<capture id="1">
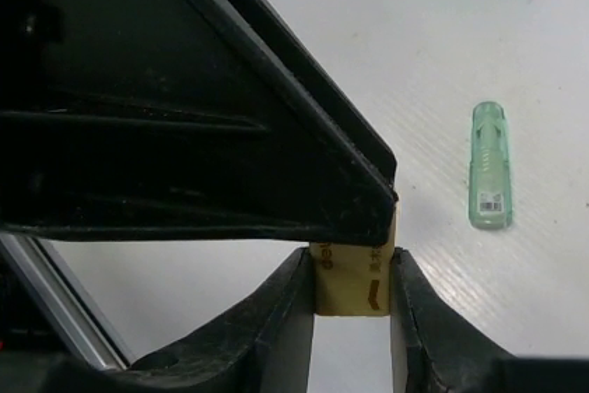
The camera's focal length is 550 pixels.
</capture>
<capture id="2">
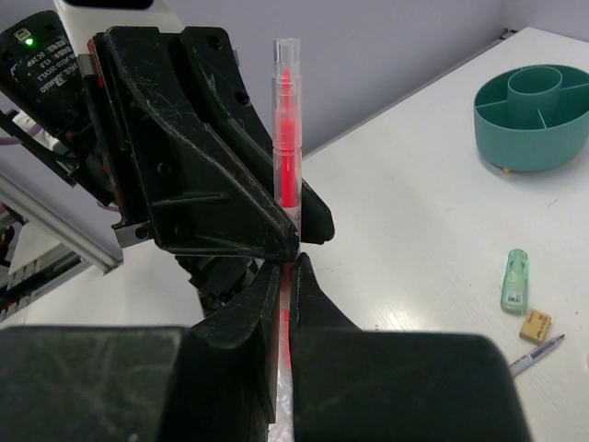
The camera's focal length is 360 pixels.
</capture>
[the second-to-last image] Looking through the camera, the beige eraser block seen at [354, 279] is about 141 millimetres away.
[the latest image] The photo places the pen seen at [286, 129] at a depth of 119 millimetres.
